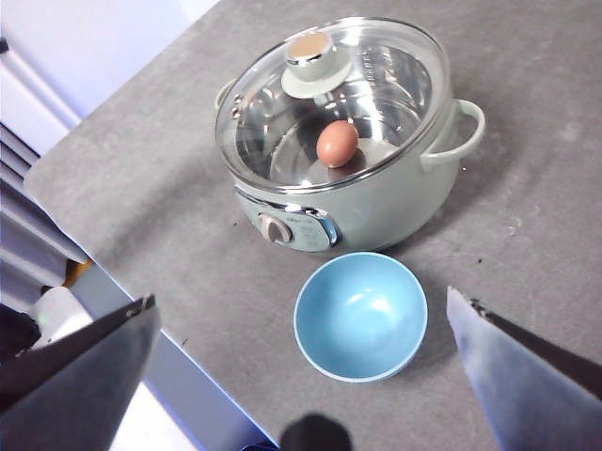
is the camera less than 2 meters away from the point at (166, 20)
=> yes
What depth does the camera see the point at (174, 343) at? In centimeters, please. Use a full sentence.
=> The point at (174, 343) is at a depth of 48.4 centimeters.
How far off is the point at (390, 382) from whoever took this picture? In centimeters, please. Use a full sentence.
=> Measured from the camera, the point at (390, 382) is 38.7 centimeters away.
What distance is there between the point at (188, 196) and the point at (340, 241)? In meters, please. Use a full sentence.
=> The point at (340, 241) lies at a distance from the point at (188, 196) of about 0.288 meters.
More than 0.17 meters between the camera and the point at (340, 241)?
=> yes
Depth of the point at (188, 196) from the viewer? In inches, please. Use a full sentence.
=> From where the picture was taken, the point at (188, 196) is about 24.1 inches away.
